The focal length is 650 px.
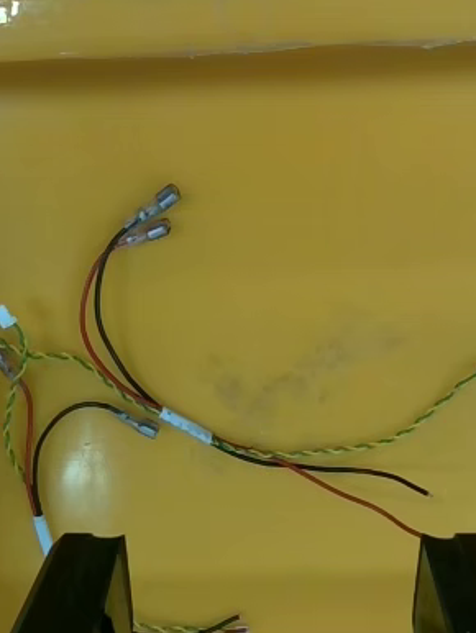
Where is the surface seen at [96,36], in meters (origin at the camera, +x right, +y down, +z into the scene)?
(-0.034, -0.067, 0.150)

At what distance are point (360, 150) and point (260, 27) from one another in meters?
0.08

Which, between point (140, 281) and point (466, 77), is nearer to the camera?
point (466, 77)

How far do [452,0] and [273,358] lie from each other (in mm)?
150

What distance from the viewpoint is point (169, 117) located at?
0.22 m

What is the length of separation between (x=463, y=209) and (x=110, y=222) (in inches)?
5.01

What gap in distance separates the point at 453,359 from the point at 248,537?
119 millimetres

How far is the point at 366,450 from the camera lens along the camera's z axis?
27.1 cm

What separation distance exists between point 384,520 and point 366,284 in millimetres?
110

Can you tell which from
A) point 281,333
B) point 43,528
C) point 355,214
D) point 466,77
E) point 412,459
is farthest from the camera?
point 43,528

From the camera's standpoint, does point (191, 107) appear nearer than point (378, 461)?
Yes

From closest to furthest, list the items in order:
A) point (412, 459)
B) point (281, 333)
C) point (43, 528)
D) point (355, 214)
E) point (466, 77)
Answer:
point (466, 77), point (355, 214), point (281, 333), point (412, 459), point (43, 528)

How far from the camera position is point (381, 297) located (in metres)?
0.24

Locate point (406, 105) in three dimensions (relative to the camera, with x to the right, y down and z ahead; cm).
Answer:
(5.7, -7.1, 21.1)

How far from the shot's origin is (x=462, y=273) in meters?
0.23

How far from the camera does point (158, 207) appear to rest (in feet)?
0.75

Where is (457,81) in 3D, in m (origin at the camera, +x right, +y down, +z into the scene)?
(0.074, -0.079, 0.206)

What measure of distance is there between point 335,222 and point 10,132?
4.67 inches

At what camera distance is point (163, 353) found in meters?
0.26

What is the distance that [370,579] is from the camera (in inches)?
11.81

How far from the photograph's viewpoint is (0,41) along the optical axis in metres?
0.15

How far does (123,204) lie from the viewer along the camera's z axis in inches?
9.15

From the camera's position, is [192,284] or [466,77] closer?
[466,77]
